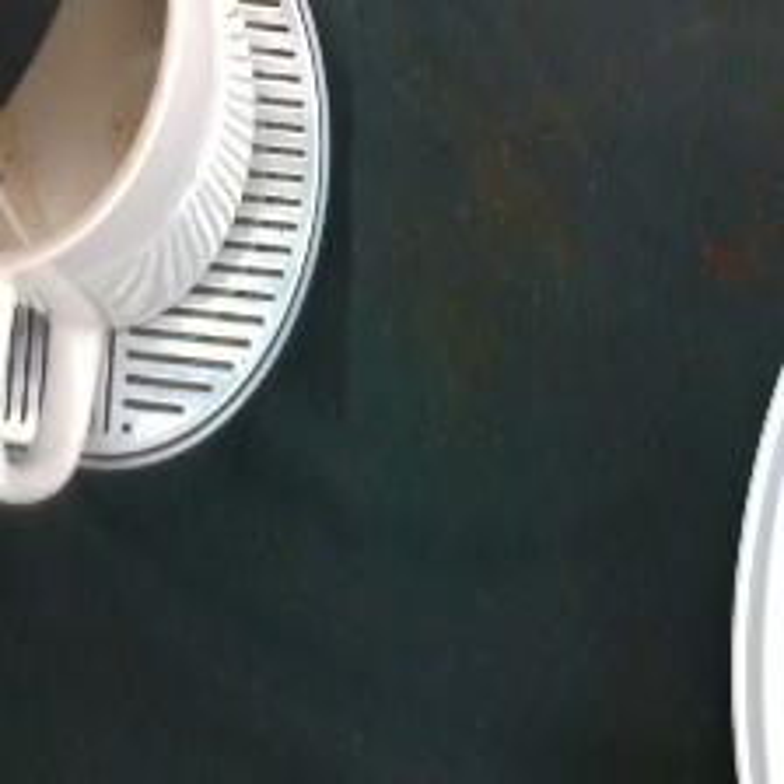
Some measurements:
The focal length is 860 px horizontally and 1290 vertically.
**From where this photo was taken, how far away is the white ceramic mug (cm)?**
Estimated at 29.9 cm.

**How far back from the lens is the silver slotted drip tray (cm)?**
The silver slotted drip tray sits about 29.7 cm away.

